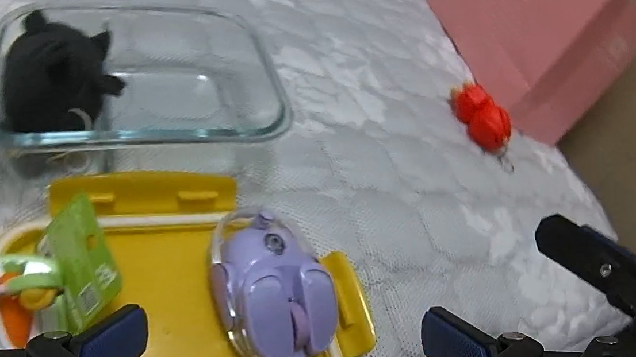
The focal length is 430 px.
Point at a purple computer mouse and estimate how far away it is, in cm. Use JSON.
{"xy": [277, 285], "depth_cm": 20.8}
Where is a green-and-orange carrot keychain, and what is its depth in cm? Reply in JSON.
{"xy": [53, 280], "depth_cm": 14.5}
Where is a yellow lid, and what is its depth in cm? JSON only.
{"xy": [167, 275], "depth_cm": 22.8}
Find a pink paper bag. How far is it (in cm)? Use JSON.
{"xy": [541, 16], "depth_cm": 44.7}
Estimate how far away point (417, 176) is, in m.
0.37
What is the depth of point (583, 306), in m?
0.36
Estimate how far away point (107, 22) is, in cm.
27.7
